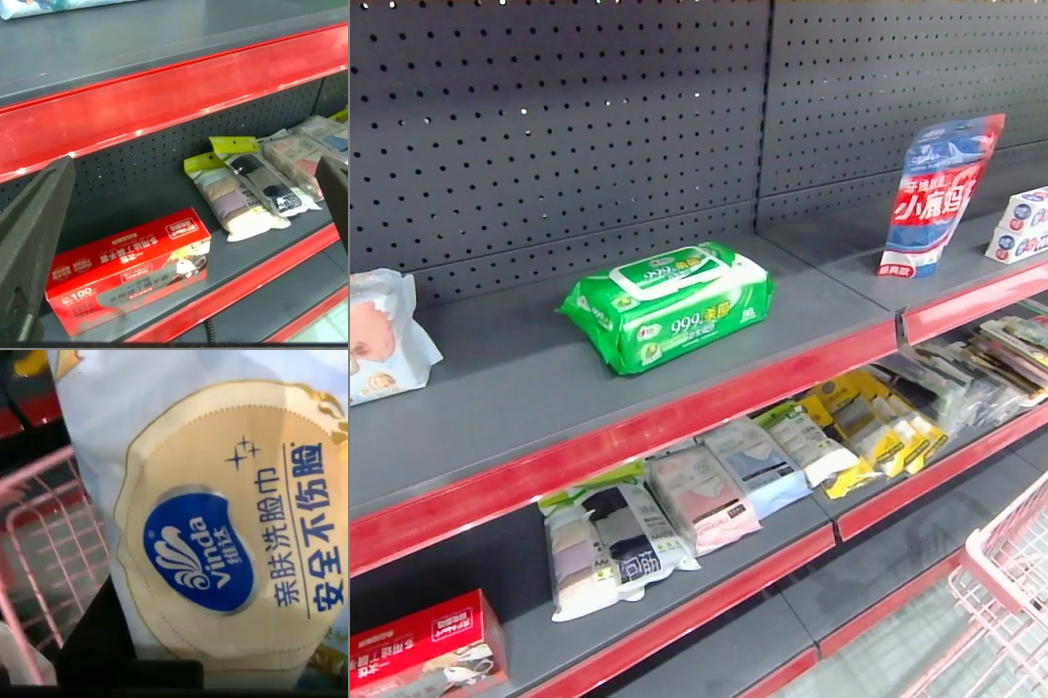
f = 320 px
delta depth point (19,671) vs point (20,368), in inches?
Answer: Roughly 9.5 inches
delta depth point (0,648) vs point (5,418), in inches?
Answer: Roughly 9.2 inches
Not the pixel distance, the real one: how far is point (20,368) from point (19,671), in inches?
Answer: Roughly 24.0 inches
